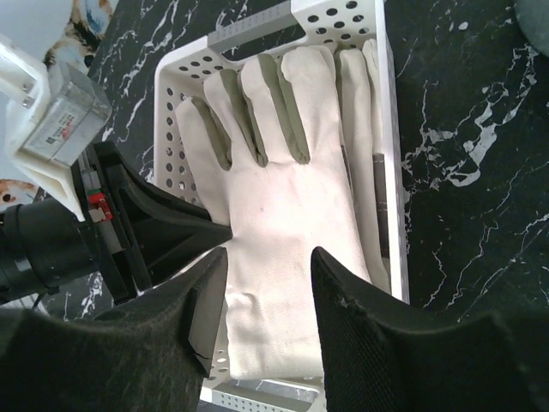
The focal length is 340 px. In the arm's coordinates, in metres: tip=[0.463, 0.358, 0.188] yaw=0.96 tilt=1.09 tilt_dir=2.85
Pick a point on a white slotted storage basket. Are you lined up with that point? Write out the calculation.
White slotted storage basket: pixel (184, 69)
Spot straight below the gripper: (345, 255)
Offset right in the picture: about -0.141 m
Offset up in the picture: about 0.171 m
Picture right, in the arm's axes = (cos(yaw), sin(yaw)) = (cos(0.96), sin(0.96)) = (0.574, 0.819)
Picture up, in the arm's axes = (-sin(yaw), cos(yaw)) = (-0.819, 0.574)
Move = offset right * picture right + offset up * picture up = -0.141 * (0.574, 0.819) + 0.171 * (-0.819, 0.574) = (-0.221, -0.017) m
Target = tip + move = (0.463, 0.358) + (-0.221, -0.017) = (0.242, 0.341) m
Distance to move = sqrt((-0.221)^2 + (-0.017)^2) = 0.222 m
Lined up (within 0.02 m)? 0.222 >= 0.02, so no
